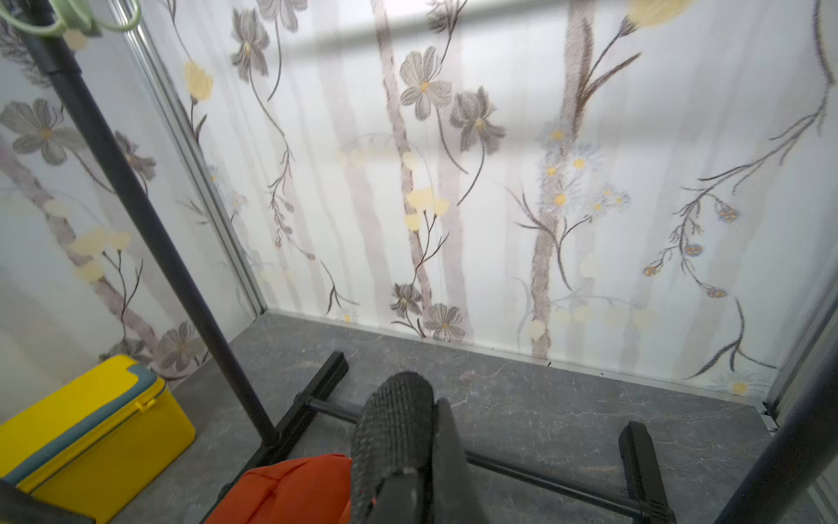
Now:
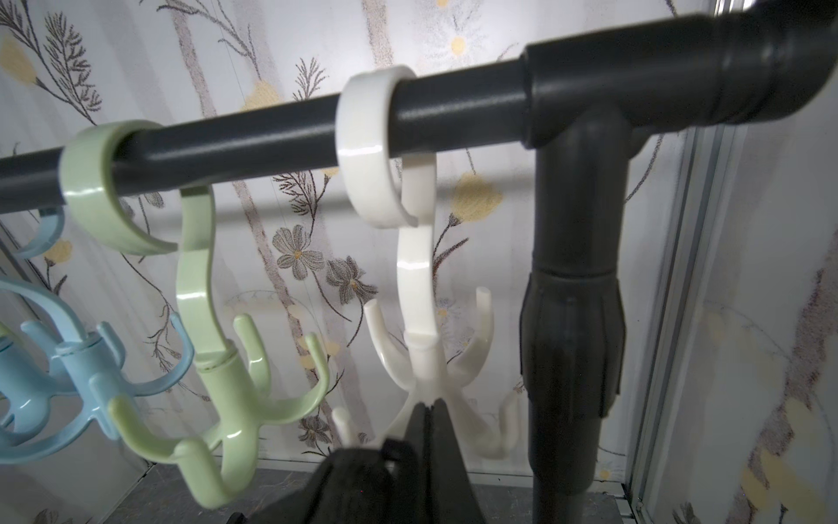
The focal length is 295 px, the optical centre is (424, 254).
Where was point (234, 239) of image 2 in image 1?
[361, 68]
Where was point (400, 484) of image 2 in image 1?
on the gripper
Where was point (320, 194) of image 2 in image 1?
[462, 2]
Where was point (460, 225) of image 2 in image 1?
[634, 33]
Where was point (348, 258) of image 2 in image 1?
[480, 90]
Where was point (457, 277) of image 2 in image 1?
[610, 113]
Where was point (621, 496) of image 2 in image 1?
[762, 412]
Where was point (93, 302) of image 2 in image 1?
[226, 147]
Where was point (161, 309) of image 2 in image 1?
[282, 155]
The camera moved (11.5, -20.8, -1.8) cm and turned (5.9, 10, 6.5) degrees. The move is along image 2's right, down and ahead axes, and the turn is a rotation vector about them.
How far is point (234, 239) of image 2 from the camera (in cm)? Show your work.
Match in image 1: (361, 68)
Lens distortion: small, but non-square pixels can throw off triangulation
Depth by eye ≈ 54.2 cm
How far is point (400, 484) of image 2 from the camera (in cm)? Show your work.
Match in image 1: it moves with the camera, so can't triangulate
Depth by eye ≈ 6.3 cm
